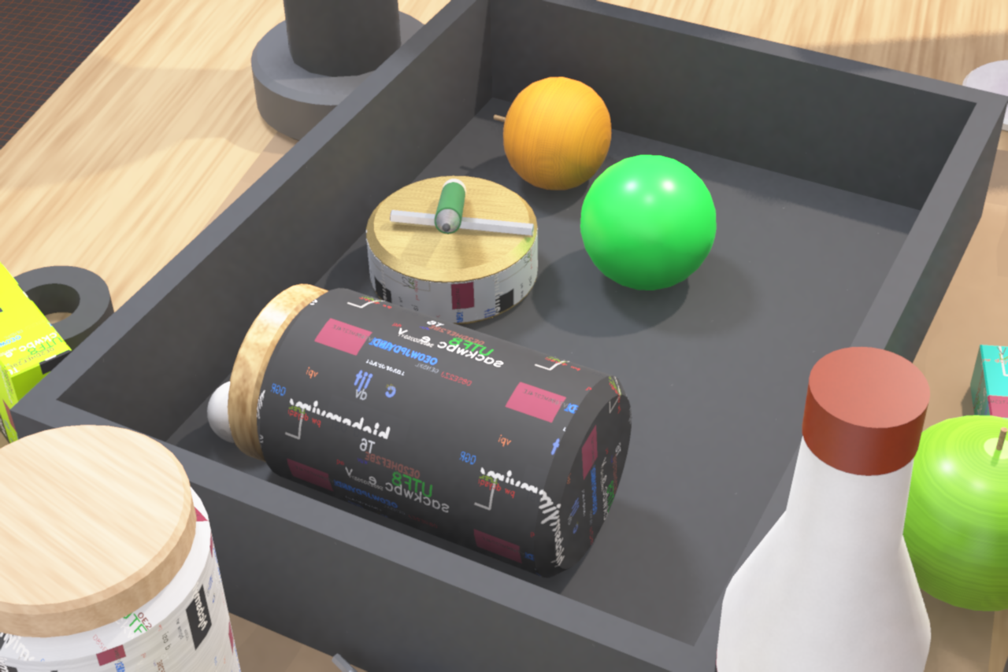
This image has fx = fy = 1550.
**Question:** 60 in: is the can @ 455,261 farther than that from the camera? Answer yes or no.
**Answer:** no

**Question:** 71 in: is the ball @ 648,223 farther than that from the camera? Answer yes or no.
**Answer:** no

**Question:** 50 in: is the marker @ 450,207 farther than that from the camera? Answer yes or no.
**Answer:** no

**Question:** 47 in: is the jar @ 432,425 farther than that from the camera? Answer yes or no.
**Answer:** no

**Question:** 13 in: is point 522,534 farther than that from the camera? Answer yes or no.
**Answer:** yes

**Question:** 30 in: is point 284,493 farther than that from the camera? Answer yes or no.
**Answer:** no

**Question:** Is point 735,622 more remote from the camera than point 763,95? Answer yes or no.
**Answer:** no

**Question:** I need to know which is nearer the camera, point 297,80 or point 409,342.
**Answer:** point 409,342

